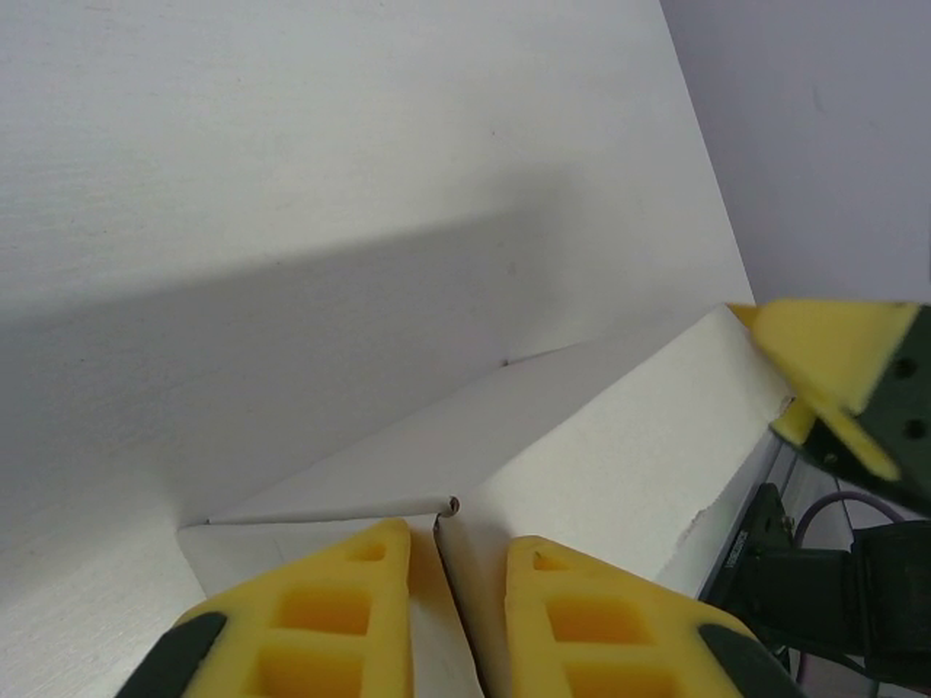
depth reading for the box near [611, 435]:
13 cm
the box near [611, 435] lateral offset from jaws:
Right 3 cm
